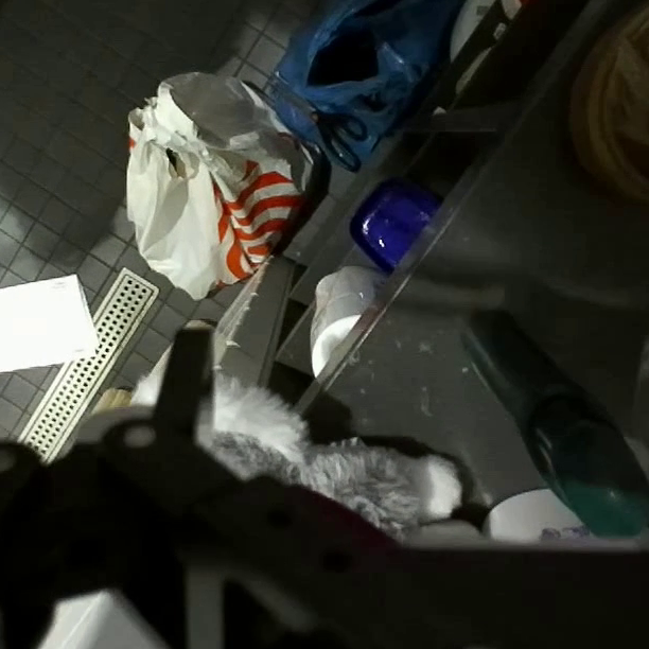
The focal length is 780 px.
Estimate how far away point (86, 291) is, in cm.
127.9
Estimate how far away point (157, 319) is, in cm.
128.6
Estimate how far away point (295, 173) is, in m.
1.137
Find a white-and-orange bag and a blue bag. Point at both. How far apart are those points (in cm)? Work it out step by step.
White-and-orange bag: pixel (215, 197), depth ≈ 109.9 cm
Blue bag: pixel (362, 59), depth ≈ 101.5 cm
Offset across the image ≈ 26.2 cm
Depth offset = 109.9 − 101.5 = 8.4 cm
Distance = √(offset across the image² + depth offset²) = √(26.2² + 8.4²) = 27.5 cm
